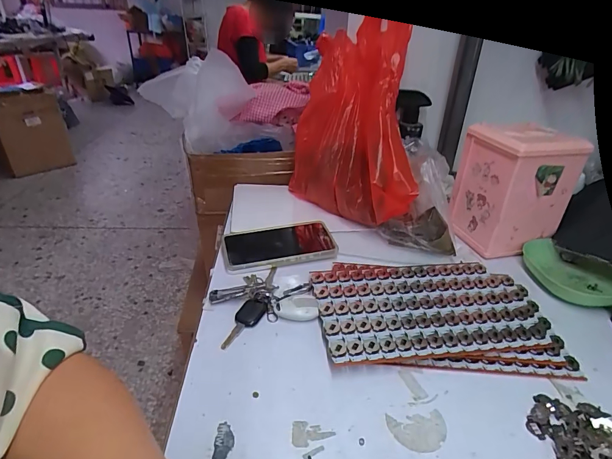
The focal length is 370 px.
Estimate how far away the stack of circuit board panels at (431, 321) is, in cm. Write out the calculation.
Endpoints: (310, 273), (585, 379)
True size ≈ 36.4 cm
Size in the image = √((585 − 310)² + (379 − 273)²) = 295 px
Depth = focal length × true size / size in the image = 370 × 36.4 / 295 = 45.7 cm
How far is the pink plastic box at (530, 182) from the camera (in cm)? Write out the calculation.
Endpoints: (453, 184), (576, 184)
True size ≈ 19.2 cm
Size in the image = 576 − 453 = 123 px
Depth = focal length × true size / size in the image = 370 × 19.2 / 123 = 57.8 cm
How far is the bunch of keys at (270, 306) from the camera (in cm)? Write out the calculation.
Endpoints: (220, 345), (317, 312)
True size ≈ 13.0 cm
Size in the image = √((317 − 220)² + (345 − 312)²) = 102 px
Depth = focal length × true size / size in the image = 370 × 13.0 / 102 = 47.2 cm
